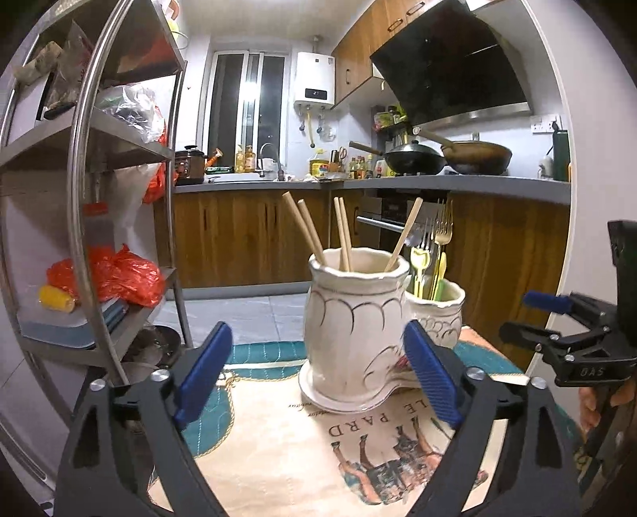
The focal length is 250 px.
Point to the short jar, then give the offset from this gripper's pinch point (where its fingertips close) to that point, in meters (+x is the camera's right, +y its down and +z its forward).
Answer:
[438,314], offset (0.114, 0.015, 0.072)

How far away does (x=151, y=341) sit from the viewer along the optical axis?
0.786m

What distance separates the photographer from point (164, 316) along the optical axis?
1326mm

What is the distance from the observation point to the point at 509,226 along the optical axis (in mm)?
440

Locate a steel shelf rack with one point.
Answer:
(77, 199)

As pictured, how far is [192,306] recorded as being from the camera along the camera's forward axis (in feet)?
4.891

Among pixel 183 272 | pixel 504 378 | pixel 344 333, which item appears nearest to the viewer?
pixel 344 333

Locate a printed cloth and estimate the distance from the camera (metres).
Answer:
(278, 437), 0.180 metres

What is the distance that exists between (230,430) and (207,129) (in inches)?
93.05

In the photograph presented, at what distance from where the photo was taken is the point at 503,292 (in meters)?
0.464

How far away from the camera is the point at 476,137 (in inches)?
30.18

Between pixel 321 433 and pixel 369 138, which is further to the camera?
pixel 369 138

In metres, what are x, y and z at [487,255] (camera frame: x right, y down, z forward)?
(0.439, -0.012, 0.517)

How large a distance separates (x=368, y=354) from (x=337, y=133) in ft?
7.363

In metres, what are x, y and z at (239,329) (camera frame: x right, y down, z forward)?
(-0.422, 0.382, 1.279)

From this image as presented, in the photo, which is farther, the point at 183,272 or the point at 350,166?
the point at 350,166

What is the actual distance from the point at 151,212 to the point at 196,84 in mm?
1202

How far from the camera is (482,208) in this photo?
0.517 meters

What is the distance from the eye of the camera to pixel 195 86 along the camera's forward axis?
4.923 ft

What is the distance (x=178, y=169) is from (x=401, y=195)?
4.585ft
